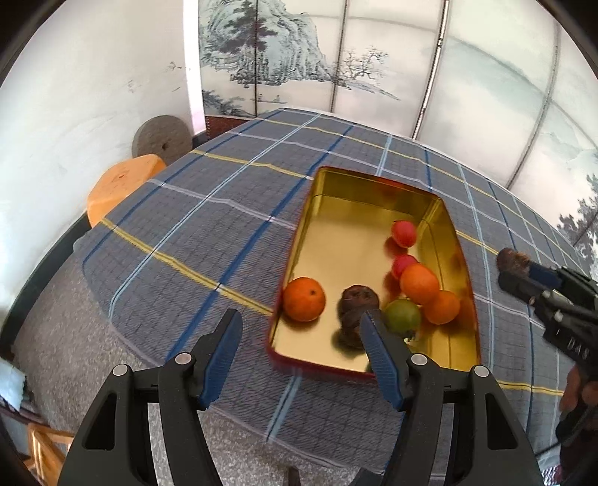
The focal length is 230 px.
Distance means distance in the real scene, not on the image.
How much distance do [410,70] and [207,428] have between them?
1119 millimetres

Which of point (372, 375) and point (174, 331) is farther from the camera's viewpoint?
point (174, 331)

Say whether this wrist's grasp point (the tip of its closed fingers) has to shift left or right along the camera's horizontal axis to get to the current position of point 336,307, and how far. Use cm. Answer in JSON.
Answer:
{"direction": "right", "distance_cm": 3.5}

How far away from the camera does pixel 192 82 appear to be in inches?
46.35

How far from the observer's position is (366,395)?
0.524 ft

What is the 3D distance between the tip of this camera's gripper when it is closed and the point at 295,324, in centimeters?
7.2

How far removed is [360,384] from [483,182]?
0.593 metres

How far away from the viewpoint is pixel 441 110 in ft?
2.109

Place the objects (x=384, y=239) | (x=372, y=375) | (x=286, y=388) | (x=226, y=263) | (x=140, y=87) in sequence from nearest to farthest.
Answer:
(x=372, y=375) < (x=286, y=388) < (x=226, y=263) < (x=384, y=239) < (x=140, y=87)

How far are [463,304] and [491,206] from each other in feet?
1.188

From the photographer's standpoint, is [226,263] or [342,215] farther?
[342,215]

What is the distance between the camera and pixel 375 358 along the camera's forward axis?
0.278 ft

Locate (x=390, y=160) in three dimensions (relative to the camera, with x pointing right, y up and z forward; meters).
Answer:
(0.184, 0.189, 0.416)

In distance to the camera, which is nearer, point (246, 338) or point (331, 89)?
point (246, 338)

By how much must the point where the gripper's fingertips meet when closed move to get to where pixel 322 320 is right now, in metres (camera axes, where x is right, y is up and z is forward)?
(0.021, -0.026, 0.071)

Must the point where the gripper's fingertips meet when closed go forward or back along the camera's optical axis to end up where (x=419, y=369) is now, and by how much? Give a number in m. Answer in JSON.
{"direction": "back", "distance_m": 0.066}

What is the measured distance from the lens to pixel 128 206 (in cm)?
28.2

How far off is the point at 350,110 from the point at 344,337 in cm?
112.8

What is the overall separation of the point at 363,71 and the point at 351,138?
667 millimetres

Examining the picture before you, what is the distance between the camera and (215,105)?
130.1 cm

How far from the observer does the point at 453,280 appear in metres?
0.206

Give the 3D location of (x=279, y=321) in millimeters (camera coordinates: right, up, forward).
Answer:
(-18, -61, 197)

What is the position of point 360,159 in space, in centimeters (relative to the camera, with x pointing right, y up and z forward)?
(11.5, 17.9, 40.3)

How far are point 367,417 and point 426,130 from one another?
98.4cm

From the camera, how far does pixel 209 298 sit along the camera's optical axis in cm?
20.6

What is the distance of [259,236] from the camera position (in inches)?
10.23

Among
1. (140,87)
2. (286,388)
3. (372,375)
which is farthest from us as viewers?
(140,87)
